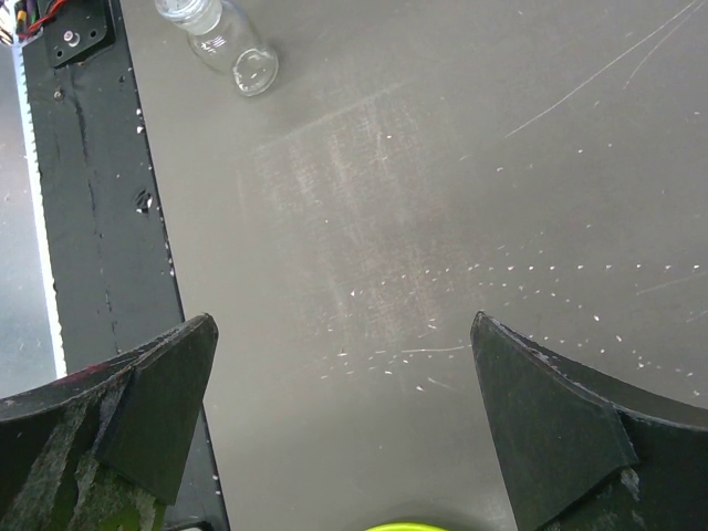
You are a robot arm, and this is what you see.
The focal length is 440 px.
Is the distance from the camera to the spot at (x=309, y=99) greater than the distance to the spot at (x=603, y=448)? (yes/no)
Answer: yes
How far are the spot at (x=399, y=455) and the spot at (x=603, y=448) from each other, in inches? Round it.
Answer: 8 in
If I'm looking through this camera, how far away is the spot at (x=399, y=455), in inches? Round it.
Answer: 11 in
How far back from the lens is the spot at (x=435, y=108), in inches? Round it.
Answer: 12 in
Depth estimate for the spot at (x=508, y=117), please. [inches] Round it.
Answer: 11 in
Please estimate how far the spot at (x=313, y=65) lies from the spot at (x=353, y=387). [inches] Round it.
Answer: 9 in
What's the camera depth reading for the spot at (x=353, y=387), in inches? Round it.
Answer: 11 in
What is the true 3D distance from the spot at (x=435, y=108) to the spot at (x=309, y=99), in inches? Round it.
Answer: 4 in
